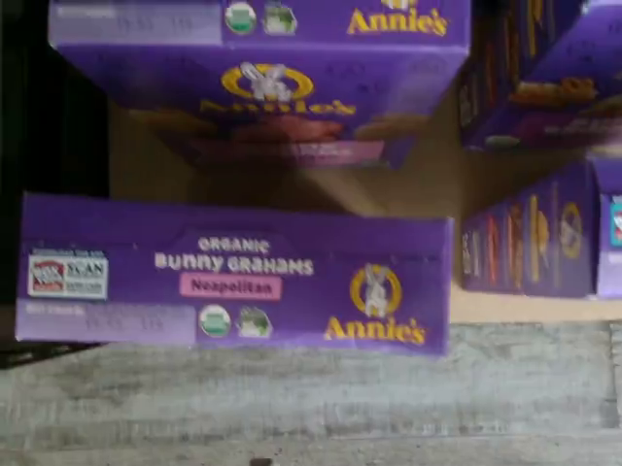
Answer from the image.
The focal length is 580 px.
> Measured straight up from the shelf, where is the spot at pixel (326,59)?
It's 19.4 centimeters up.
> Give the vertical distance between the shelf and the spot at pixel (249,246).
It's 20.5 centimeters up.
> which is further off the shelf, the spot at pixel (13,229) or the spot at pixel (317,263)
The spot at pixel (317,263) is higher.
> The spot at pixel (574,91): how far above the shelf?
It's 11.7 centimeters up.
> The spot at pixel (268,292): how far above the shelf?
Its height is 20.5 centimeters.
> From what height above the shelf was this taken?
It's 38.6 centimeters up.
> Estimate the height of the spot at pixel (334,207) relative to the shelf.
It's 0.0 centimeters up.
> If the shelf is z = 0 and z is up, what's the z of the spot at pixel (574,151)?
Its height is 0.0 centimeters.
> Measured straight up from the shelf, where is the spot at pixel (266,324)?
Its height is 20.5 centimeters.
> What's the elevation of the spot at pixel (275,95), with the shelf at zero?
Its height is 15.8 centimeters.
